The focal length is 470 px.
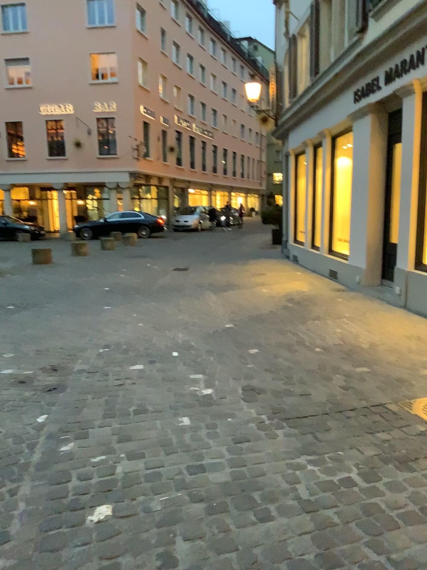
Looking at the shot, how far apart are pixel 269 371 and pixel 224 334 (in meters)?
1.22

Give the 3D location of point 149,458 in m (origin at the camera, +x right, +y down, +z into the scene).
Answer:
(-0.33, 0.95, 2.48)

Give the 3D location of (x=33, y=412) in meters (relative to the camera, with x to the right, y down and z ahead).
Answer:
(-1.18, 0.88, 3.11)

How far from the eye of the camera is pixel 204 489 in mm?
2191

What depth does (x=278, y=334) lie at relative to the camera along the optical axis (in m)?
4.81

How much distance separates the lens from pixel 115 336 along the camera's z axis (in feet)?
16.1

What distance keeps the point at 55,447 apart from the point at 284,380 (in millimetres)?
1701

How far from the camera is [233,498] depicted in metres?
2.12

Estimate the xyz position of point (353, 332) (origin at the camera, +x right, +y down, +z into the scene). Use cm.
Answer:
(142, 53, 475)

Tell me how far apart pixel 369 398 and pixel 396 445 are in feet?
2.07

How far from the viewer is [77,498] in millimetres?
2154

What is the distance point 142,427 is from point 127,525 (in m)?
0.89

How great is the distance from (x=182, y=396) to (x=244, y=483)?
1162mm

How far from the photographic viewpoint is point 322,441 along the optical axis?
8.55 feet

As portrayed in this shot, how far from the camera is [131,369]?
12.8 feet

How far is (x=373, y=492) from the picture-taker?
212 centimetres

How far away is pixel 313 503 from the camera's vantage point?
2062mm
